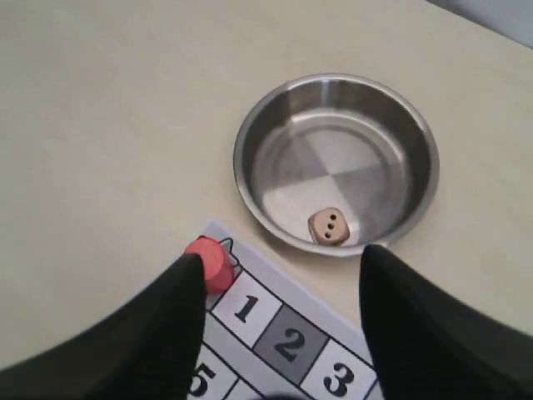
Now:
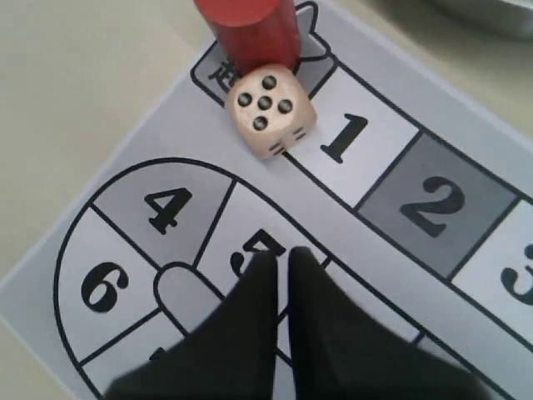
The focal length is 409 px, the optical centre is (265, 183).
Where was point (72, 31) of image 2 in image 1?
[103, 253]
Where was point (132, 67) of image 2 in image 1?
[135, 272]
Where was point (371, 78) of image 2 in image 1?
[259, 277]
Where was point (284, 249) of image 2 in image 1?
[214, 374]
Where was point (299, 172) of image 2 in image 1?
[223, 328]
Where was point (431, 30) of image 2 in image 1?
[287, 253]
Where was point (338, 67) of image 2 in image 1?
[243, 271]
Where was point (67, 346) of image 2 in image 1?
out of view
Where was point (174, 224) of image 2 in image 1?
hidden
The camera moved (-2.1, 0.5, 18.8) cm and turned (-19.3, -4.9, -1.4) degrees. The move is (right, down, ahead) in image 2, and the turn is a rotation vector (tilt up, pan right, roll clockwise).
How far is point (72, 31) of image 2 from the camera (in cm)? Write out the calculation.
Match in image 1: (103, 253)
Lens distortion: small
Corrected for the turn = (103, 253) rotated by (19.3, 4.9, 1.4) degrees = (142, 110)
Shift in y = 110 − 31 = 79 px
Pixels from centre = 110 − 183 = -73 px
Depth = (focal length × move down − pixels from centre × move ahead) ÷ shift = (409 × 0.5 − (-73) × 18.8) ÷ 79 = (204.5 − (-1372.4)) ÷ 79 = 1576.9 ÷ 79 = 20.0 cm
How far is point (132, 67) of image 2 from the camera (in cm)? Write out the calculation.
Match in image 1: (135, 272)
Lens distortion: small
Corrected for the turn = (135, 272) rotated by (19.3, 4.9, 1.4) degrees = (174, 129)
Shift in y = 129 − 67 = 62 px
Pixels from centre = 129 − 183 = -54 px
Depth = (focal length × move down − pixels from centre × move ahead) ÷ shift = (409 × 0.5 − (-54) × 18.8) ÷ 62 = (204.5 − (-1015.2)) ÷ 62 = 1219.7 ÷ 62 = 19.7 cm
